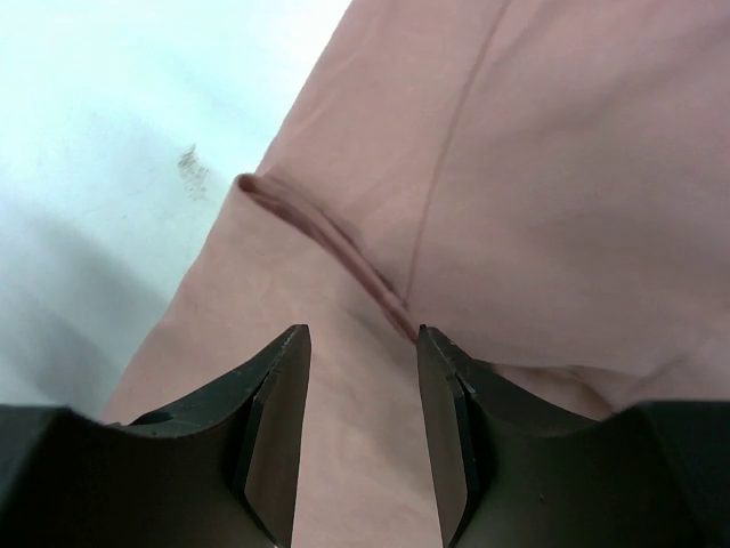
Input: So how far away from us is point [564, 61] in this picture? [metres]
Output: Point [564, 61] sits about 0.16 m away.
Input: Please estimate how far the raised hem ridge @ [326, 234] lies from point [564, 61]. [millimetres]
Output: I'd say 110 mm.
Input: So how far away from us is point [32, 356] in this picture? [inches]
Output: 10 in from the camera.
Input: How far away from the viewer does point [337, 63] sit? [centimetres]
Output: Depth: 18 cm.
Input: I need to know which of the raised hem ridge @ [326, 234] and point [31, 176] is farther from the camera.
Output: My answer is point [31, 176].
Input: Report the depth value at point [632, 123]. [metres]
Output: Maybe 0.16 m.
